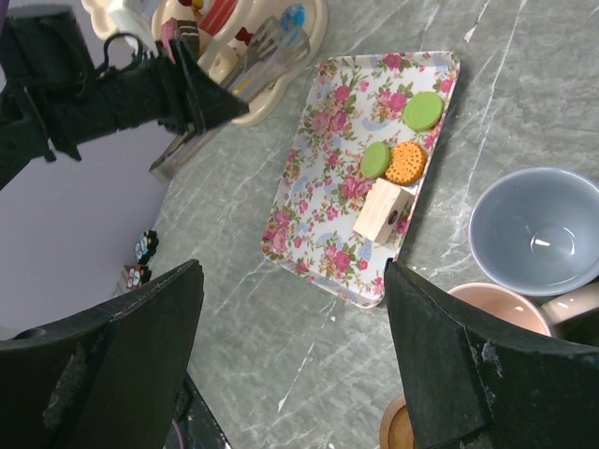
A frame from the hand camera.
I need the approach-axis distance from the fingertips to the orange cookie seen at x=408, y=158. Give it in millimeters. Number only. 232
how far is the floral tray seen at x=358, y=95 away from the gripper tips
Give it in millimeters. Number only. 388
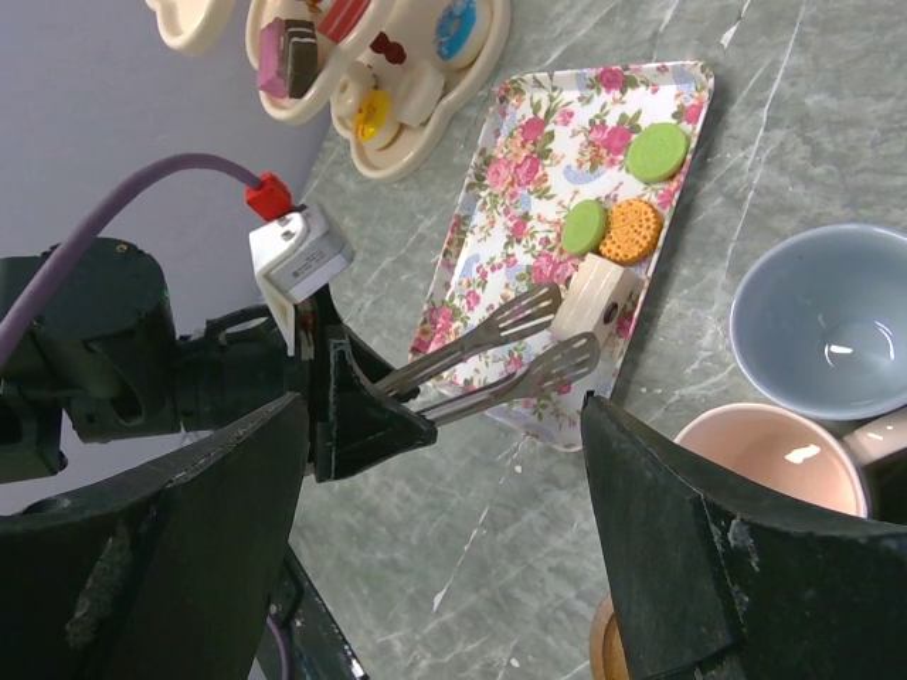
I need the approach-axis distance from the fingertips to the green macaron seen at x=656, y=155. Give it in millimeters. Number only. 281
how far is the light blue mug seen at x=819, y=305 away from the gripper tips
Give it in millimeters. Number only. 227
